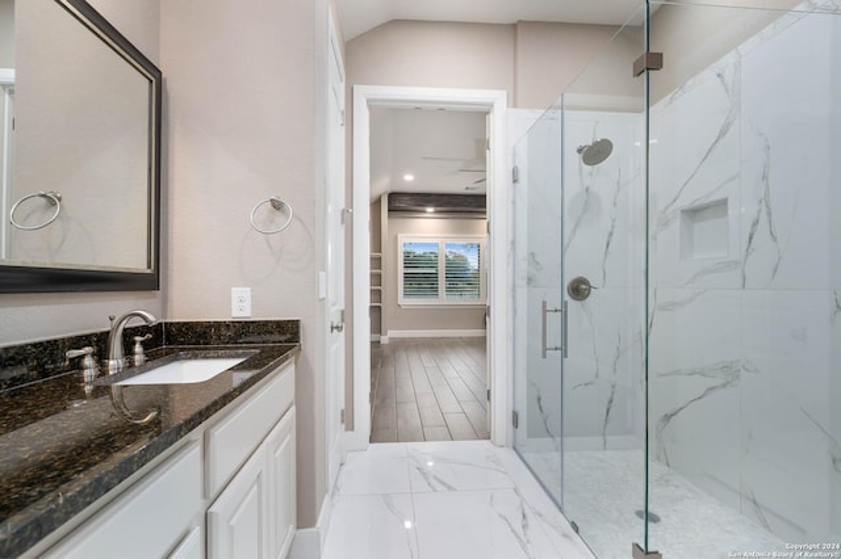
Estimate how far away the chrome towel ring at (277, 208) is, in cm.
159.2
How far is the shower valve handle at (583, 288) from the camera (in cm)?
205.2
